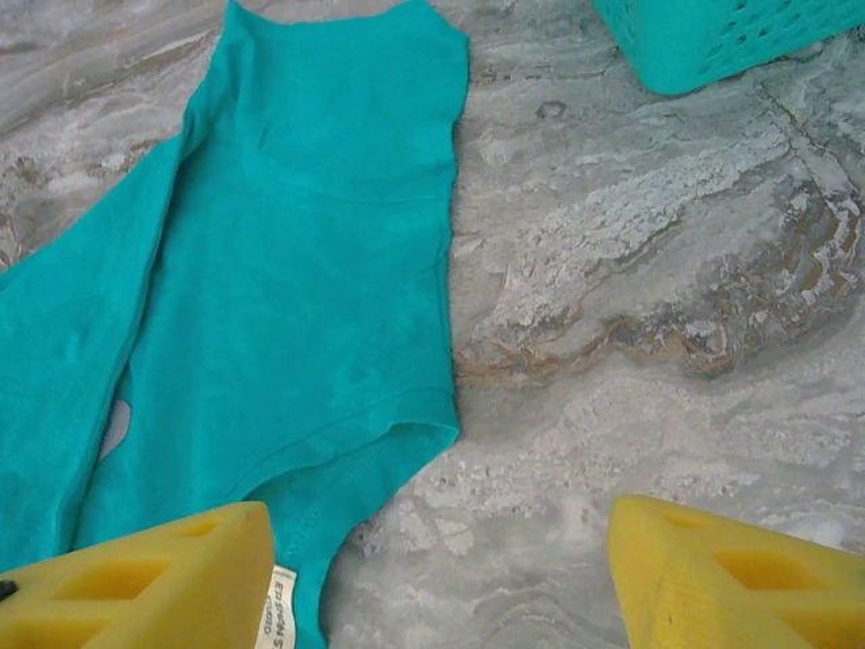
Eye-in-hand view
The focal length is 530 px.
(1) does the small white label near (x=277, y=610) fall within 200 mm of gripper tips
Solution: yes
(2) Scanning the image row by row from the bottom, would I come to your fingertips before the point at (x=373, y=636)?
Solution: no
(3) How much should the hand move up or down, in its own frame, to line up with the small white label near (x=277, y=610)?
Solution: 118 mm down
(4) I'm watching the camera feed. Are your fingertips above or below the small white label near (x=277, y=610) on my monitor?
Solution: above
